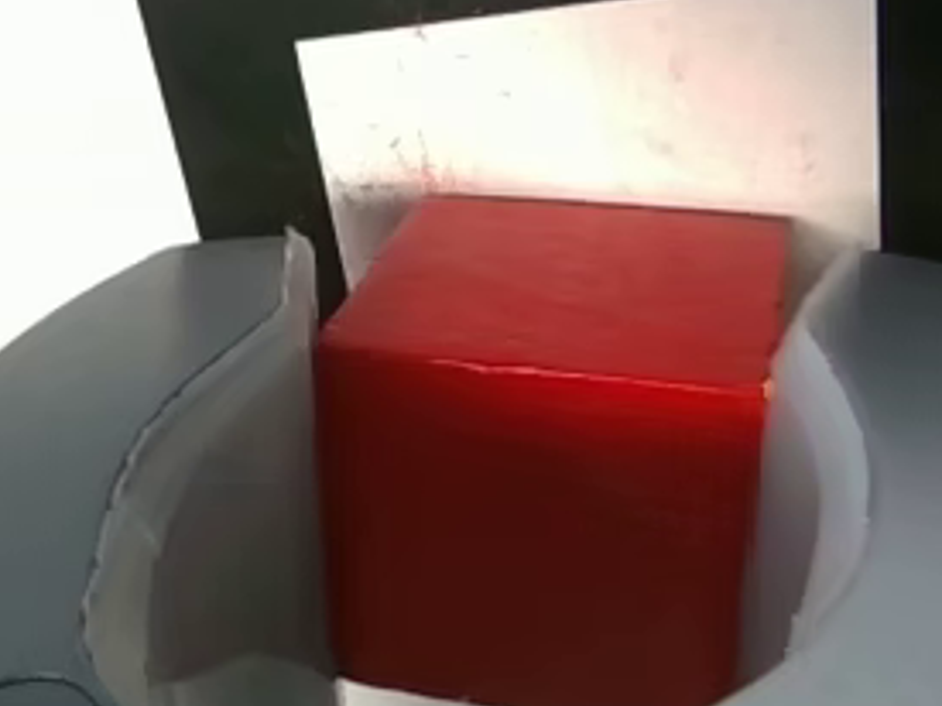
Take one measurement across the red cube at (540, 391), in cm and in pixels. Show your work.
Physical size ≈ 5.5 cm
Edges: (500, 703), (565, 204)
Size in the image = √((565 - 500)² + (703 - 204)²) = 503 px
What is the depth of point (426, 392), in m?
0.121
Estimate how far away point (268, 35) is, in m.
0.153
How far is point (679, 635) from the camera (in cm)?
12.1
